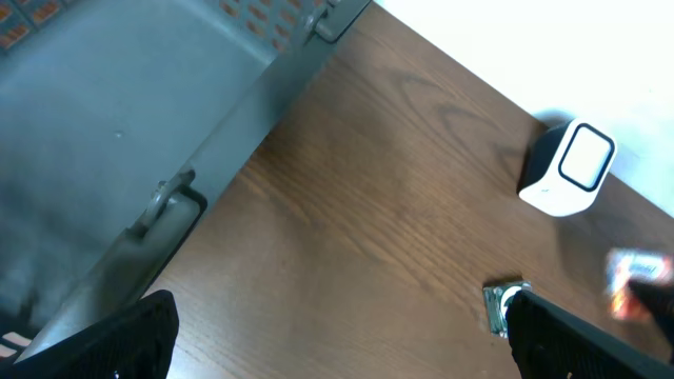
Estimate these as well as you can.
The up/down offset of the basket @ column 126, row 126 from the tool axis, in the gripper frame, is 2.9 centimetres down.
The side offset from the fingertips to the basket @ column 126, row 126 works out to 23.2 centimetres left.
